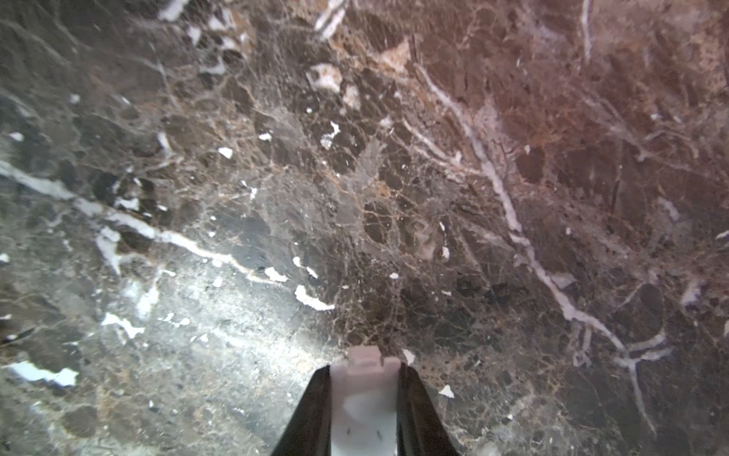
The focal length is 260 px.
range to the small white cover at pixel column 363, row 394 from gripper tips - 7 millimeters.
